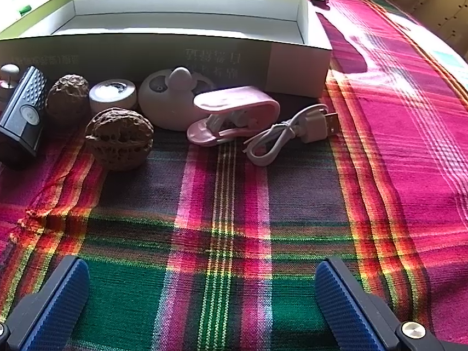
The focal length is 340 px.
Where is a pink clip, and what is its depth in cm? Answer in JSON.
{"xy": [242, 112], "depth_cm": 16.7}
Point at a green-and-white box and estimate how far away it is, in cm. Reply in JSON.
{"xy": [93, 46], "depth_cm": 20.1}
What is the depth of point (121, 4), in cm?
31.5
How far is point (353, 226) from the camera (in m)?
0.14
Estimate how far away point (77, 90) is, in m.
0.17
